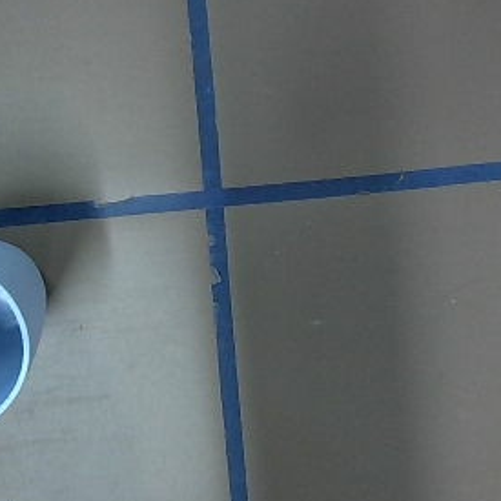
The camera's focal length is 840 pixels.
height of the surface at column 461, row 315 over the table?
0.0cm
